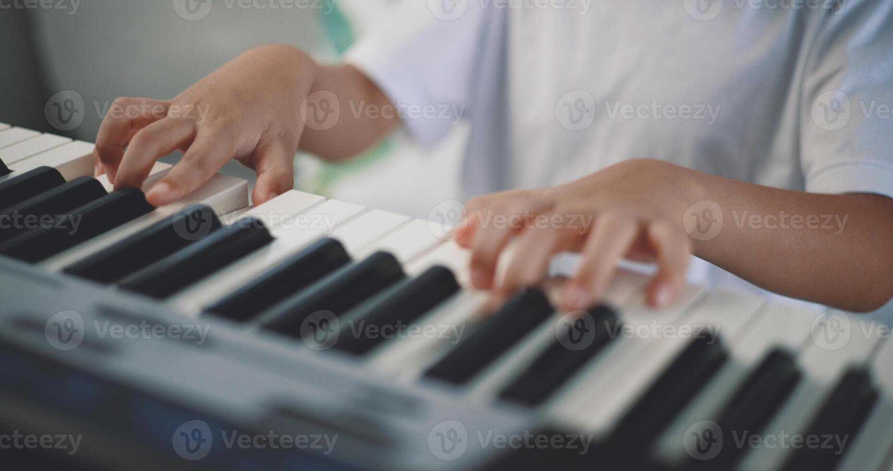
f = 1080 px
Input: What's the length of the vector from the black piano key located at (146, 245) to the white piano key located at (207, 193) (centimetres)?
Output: approximately 7.2 cm
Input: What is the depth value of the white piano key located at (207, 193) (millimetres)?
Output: approximately 574 mm
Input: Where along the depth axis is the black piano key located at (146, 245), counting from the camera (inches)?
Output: approximately 20.0 in
